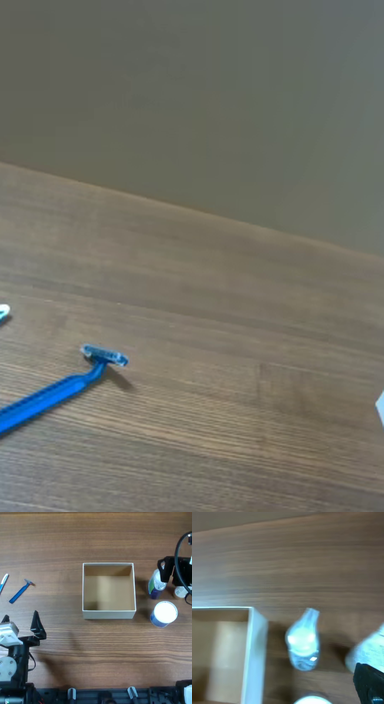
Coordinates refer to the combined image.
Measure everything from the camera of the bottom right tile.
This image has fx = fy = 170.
(1) distance left right from fingers to the bottle at (302, 640)?
[A] 3.4 cm right [B] 3.4 cm left
Solution: A
(2) How far must you still advance to be level with the bottle at (302, 640)?
[A] 11.3 cm [B] 6.6 cm [C] 3.9 cm
Solution: A
